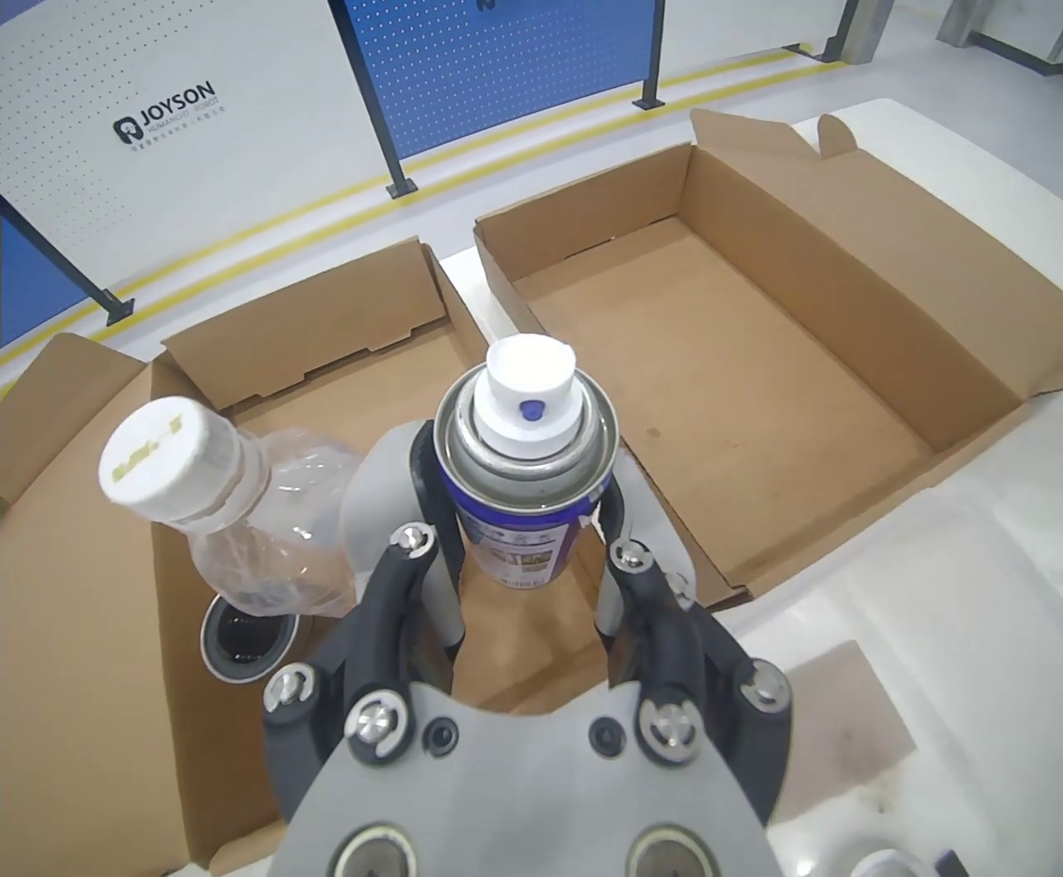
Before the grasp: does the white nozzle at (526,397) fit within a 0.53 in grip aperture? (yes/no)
no

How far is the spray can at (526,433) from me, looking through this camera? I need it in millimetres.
88

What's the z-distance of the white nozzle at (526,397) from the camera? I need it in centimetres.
8.3

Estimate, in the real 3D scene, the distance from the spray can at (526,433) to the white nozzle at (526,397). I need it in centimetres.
0.9

